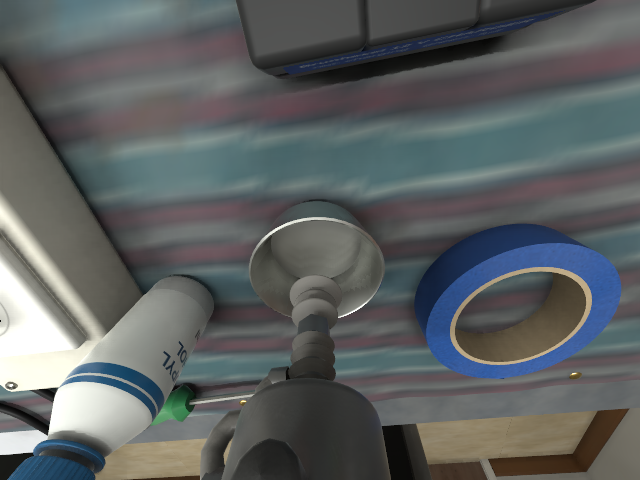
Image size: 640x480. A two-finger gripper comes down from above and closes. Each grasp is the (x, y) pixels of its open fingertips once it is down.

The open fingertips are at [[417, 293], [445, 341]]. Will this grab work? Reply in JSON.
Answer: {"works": false, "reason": "too_narrow"}

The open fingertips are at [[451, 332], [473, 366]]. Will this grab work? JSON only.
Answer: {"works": false, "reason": "finger_hits_object"}

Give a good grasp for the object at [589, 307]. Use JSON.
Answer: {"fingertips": [[534, 279], [603, 239]]}

